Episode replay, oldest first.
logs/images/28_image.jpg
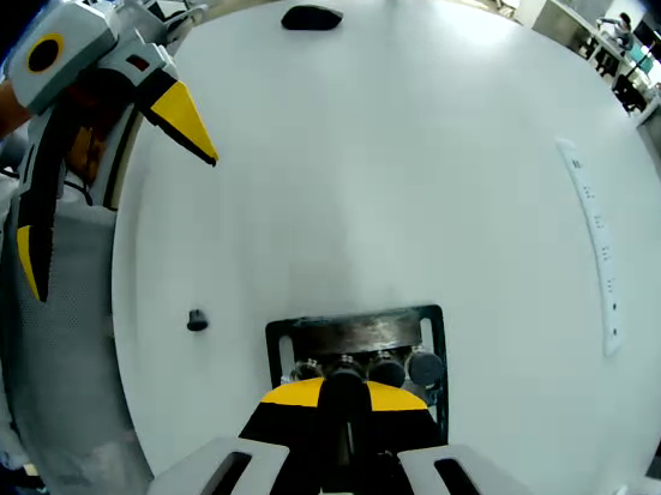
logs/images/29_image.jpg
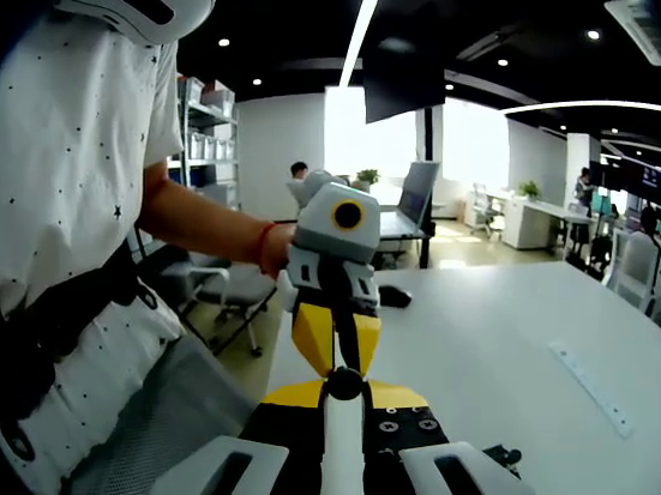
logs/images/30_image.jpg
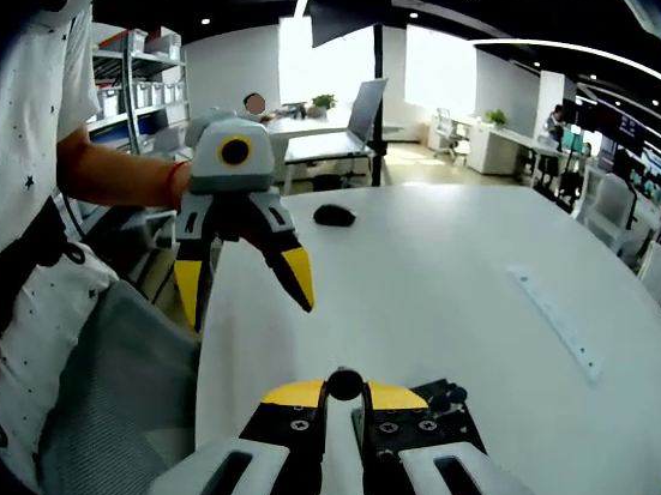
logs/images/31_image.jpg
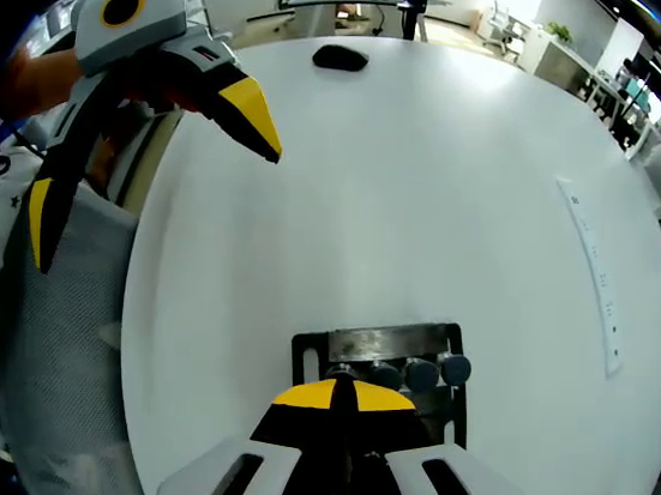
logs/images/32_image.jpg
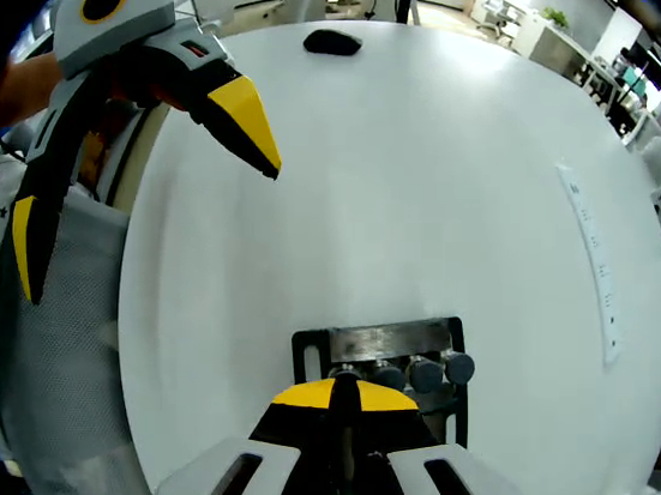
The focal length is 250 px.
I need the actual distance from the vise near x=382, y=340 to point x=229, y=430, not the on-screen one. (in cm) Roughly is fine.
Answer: 15 cm.
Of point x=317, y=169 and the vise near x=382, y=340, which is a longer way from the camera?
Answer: Point x=317, y=169.
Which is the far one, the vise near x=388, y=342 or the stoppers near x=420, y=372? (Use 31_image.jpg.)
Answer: The vise.
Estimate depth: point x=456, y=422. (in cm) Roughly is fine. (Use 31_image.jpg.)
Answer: 15 cm.
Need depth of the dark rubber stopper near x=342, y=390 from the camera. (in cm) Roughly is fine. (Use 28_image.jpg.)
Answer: 10 cm.
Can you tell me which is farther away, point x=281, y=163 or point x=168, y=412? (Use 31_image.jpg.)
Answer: Point x=281, y=163.
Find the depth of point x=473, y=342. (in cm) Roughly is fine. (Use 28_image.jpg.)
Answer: 18 cm.
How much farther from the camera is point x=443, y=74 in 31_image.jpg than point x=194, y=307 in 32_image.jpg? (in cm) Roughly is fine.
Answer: 16 cm.
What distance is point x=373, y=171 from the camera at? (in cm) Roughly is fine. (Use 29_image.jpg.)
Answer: 313 cm.
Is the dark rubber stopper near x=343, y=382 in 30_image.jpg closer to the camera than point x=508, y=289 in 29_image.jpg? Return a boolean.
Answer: True
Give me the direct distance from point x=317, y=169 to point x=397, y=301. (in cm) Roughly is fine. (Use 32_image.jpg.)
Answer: 14 cm.
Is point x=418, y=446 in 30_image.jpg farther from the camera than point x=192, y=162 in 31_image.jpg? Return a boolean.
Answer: False
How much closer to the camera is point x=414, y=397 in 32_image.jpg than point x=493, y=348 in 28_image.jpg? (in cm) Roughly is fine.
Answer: 4 cm.
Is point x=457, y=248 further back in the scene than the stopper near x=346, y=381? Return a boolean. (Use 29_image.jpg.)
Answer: True
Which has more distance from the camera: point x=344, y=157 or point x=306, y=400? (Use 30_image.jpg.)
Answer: Point x=344, y=157.
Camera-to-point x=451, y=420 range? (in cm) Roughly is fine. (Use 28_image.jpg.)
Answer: 16 cm.
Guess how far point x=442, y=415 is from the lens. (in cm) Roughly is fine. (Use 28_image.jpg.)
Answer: 16 cm.
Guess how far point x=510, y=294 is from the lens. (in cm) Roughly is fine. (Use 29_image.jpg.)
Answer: 60 cm.
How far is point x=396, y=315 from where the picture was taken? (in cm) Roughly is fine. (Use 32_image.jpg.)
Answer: 19 cm.
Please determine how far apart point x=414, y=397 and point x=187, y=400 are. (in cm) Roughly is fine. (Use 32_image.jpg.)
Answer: 19 cm.
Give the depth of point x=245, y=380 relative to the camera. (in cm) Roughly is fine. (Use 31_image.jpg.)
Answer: 18 cm.
